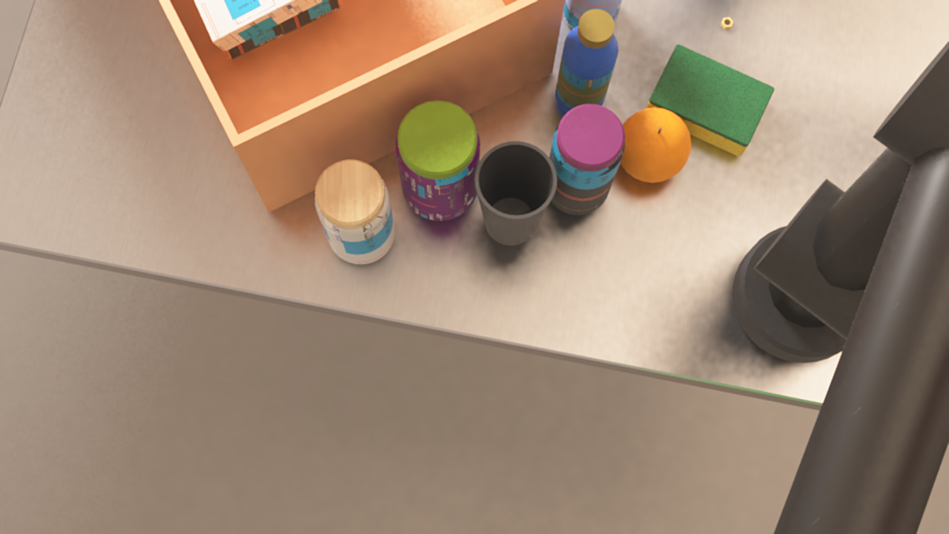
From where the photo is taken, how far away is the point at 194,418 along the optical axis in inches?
72.66

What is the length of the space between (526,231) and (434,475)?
885mm

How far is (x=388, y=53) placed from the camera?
1120mm

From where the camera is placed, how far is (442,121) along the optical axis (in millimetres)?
972

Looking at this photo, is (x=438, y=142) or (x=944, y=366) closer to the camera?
(x=944, y=366)

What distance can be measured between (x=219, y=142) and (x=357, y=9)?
0.186 meters

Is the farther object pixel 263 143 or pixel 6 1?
pixel 6 1

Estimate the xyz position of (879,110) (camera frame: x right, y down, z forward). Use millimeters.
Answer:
(385, -149, 1113)

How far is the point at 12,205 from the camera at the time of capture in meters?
1.080

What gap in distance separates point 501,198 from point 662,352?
0.203m

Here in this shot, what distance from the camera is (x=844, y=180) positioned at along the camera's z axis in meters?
1.094

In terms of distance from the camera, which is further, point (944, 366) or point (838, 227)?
point (838, 227)

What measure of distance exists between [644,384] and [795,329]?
2.807ft

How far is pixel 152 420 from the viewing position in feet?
6.051

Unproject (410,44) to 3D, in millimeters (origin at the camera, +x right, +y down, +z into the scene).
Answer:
(-62, -213, 1123)

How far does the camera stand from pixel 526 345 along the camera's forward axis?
1052 millimetres

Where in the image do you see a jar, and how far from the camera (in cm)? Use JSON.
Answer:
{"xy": [438, 159], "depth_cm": 96.3}

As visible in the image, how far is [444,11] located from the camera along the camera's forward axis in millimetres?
1132
